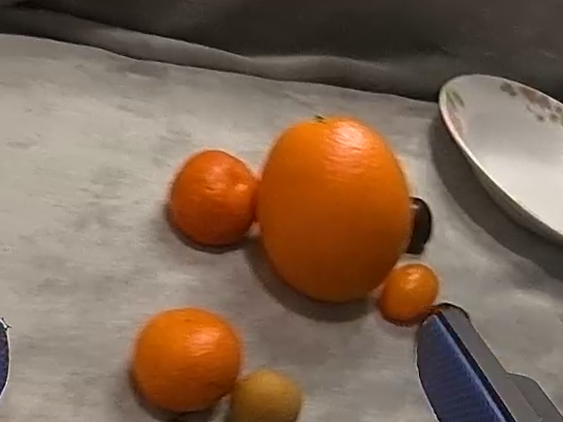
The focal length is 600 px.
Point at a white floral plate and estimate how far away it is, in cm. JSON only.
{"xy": [545, 170], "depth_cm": 37.1}
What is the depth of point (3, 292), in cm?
21.0
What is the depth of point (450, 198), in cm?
32.6
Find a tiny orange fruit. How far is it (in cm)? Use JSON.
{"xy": [408, 290], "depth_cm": 24.1}
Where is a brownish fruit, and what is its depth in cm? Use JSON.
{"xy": [267, 406], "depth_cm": 17.9}
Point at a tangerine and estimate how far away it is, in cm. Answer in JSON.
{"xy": [212, 196], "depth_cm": 24.5}
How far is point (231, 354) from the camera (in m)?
0.188
